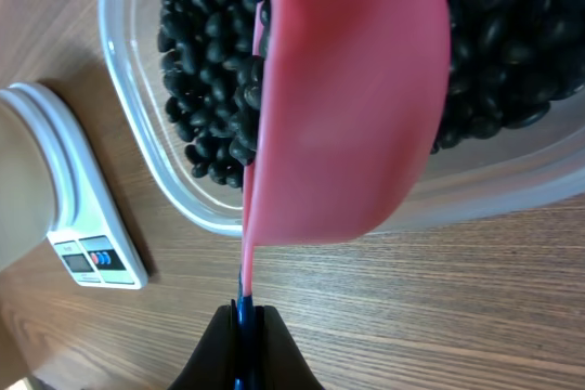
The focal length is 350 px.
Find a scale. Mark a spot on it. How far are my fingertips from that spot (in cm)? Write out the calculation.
Where the fingertips would meet: at (248, 323), depth ≈ 9.5 cm
Scale: at (90, 239), depth ≈ 34.2 cm
Forward = object depth - fingertip depth = 34.2 - 9.5 = 24.7 cm
Right of the fingertips ≈ -15.4 cm
Down from the fingertips ≈ 1.0 cm
Distance = √(forward² + right² + down²) = √(24.7² + (-15.4)² + 1.0²) = 29.1 cm
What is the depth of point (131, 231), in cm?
33.3
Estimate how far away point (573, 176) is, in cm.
7.0
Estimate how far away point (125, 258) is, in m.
0.32
